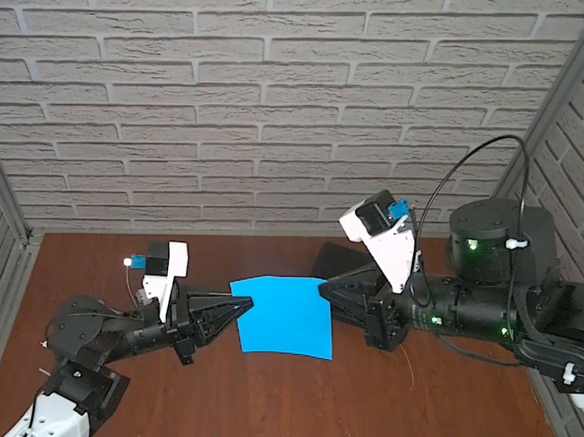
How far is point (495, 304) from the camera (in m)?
0.406
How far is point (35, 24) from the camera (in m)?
0.871
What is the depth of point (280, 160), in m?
1.106
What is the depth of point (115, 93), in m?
0.969
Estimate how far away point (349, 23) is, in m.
0.868
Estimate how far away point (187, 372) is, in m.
0.983
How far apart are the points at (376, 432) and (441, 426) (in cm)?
12.7
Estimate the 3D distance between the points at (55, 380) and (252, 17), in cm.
70.6
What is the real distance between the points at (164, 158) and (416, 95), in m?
0.553
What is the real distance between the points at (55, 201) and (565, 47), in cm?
112.9
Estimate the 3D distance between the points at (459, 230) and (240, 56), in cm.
68.1
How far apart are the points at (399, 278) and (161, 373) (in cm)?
63.0
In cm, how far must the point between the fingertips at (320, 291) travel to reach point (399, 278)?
10.4
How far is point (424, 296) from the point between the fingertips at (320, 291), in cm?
13.0
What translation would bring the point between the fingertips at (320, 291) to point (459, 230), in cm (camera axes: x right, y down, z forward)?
7.7, -5.2, -17.0
